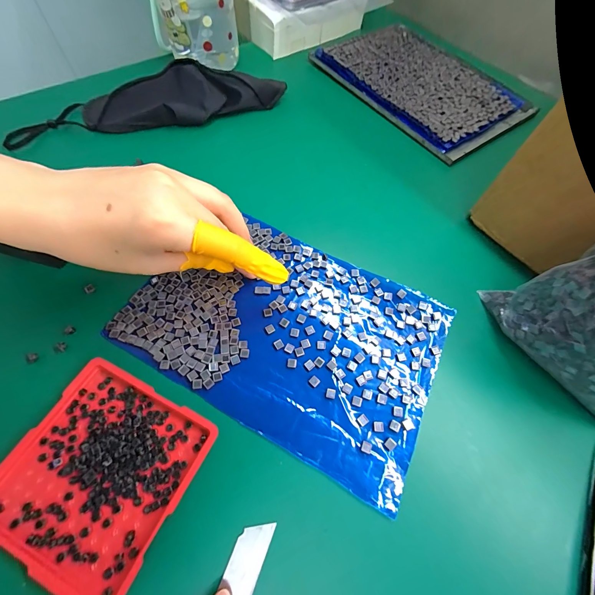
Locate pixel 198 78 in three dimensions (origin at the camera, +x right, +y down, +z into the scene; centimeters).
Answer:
(-10.7, -23.7, 32.0)

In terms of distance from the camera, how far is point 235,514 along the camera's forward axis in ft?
0.571

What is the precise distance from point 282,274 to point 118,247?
3.89 inches

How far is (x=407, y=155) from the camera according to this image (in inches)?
15.80

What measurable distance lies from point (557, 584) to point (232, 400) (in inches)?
8.66

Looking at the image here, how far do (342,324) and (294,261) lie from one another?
0.068 m

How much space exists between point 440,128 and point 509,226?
155 millimetres

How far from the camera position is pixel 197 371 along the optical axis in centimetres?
20.5

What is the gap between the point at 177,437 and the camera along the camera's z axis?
0.187 m

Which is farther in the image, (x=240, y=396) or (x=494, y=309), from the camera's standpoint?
(x=494, y=309)

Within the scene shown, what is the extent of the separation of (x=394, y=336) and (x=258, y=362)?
4.12 inches

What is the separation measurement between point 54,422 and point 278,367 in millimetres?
144

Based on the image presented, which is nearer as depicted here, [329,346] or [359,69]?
[329,346]

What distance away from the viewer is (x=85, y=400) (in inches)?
7.64

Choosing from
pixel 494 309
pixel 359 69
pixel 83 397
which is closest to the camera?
pixel 83 397

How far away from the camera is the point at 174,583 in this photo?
0.519 feet

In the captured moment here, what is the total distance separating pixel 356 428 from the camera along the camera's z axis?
19.7 cm

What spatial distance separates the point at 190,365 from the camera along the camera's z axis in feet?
0.678

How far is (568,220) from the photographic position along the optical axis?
22.0 centimetres

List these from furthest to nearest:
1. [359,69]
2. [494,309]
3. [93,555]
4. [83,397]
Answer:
[359,69] > [494,309] > [83,397] > [93,555]

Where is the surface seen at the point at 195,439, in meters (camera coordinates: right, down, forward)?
(-0.064, 0.090, 0.187)

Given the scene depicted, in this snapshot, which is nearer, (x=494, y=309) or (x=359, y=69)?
(x=494, y=309)

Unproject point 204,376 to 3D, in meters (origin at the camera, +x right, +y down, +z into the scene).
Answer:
(-0.064, 0.055, 0.203)
